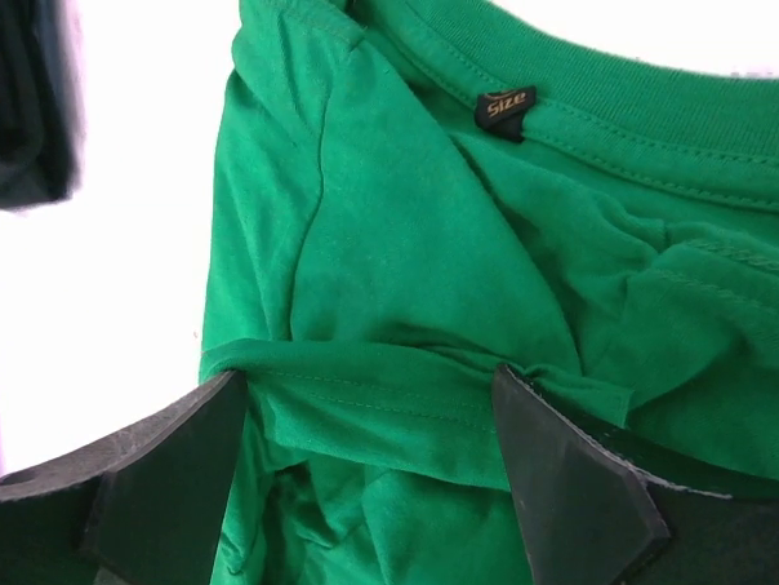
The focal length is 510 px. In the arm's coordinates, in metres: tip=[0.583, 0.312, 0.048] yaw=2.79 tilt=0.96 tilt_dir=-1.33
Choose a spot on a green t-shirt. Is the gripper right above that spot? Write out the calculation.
Green t-shirt: at (401, 251)
Going straight down, the gripper lands at: (368, 381)
Offset right in the image ~ 0.010 m
Offset up in the image ~ 0.038 m
Image right, in the arm's axes = (cos(yaw), sin(yaw)) = (cos(2.79), sin(2.79)) = (-0.939, 0.344)
Image up, in the arm's axes = (-sin(yaw), cos(yaw)) = (-0.344, -0.939)
Move = offset right * image right + offset up * image up = 0.010 * (-0.939, 0.344) + 0.038 * (-0.344, -0.939) = (-0.022, -0.032) m
Target = tip + move = (0.583, 0.312) + (-0.022, -0.032) = (0.561, 0.280) m
Length of the move = sqrt((-0.022)**2 + (-0.032)**2) = 0.039 m
Lined up (within 0.02 m)? 0.039 >= 0.02, so no
